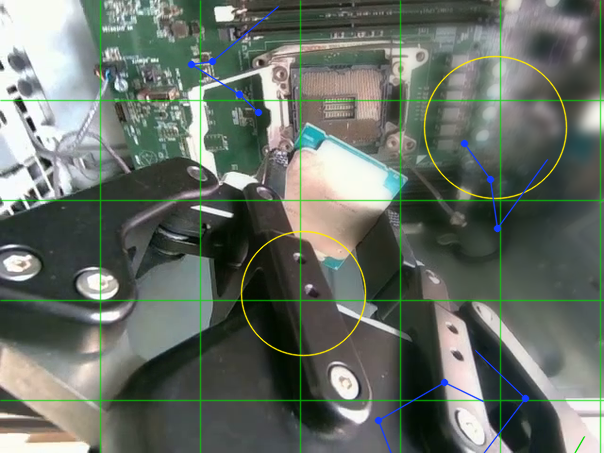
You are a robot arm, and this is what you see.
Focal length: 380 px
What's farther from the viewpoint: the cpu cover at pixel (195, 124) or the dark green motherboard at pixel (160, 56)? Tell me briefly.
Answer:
The dark green motherboard, by depth.
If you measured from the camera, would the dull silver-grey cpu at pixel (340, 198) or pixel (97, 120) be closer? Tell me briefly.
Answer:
The dull silver-grey cpu at pixel (340, 198), it seems.
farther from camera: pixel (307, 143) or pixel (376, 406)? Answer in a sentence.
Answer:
I'd go with pixel (307, 143).
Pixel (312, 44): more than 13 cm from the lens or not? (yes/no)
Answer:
yes
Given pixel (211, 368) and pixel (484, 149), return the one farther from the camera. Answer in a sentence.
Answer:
The farther one is pixel (484, 149).
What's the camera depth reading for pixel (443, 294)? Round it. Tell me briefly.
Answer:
About 12 cm.
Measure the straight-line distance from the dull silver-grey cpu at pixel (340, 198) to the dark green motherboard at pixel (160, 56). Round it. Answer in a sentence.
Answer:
I get 15 cm.
